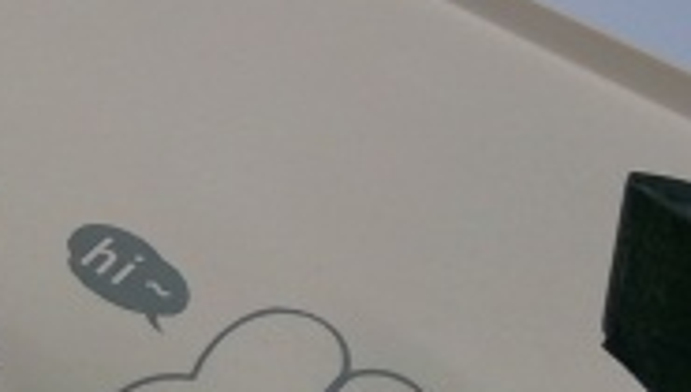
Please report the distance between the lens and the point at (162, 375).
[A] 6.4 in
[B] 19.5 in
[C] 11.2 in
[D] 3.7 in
[A] 6.4 in
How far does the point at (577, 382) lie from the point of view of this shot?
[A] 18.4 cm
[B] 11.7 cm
[A] 18.4 cm
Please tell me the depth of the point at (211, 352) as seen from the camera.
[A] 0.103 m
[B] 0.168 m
[B] 0.168 m
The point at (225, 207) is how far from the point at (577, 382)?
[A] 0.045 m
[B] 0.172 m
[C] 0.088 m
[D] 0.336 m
[C] 0.088 m
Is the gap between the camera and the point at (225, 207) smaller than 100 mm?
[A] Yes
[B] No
[B] No
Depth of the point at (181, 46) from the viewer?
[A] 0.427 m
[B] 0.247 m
[B] 0.247 m
